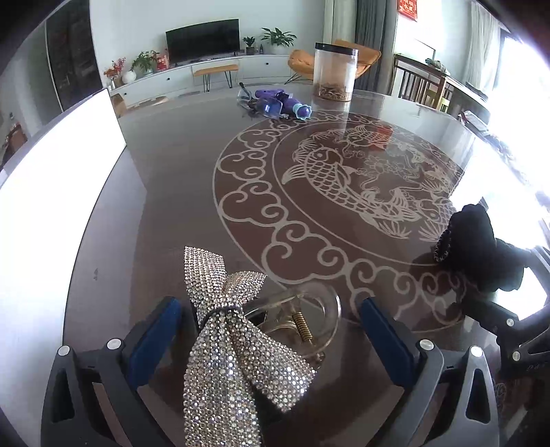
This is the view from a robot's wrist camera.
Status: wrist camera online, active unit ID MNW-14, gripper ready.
### For this image, determine the depth of the surface at column 363, row 146. Give it in cm.
22.4

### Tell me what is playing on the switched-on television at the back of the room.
Nothing is playing, as the television's screen is dark.

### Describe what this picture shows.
A sparkly bow hair clip sits between black gripper fingers on a dark table with a dragon-like design, with other hair accessories, a clear container and a living room beyond.

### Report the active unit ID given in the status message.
The active unit ID is MNW-14.

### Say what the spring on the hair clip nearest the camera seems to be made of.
Metal, with a coppery colour

### hey which is further back, the surface at column 262, row 62 or the rhinestone bow hair clip at column 234, row 337
surface at column 262, row 62

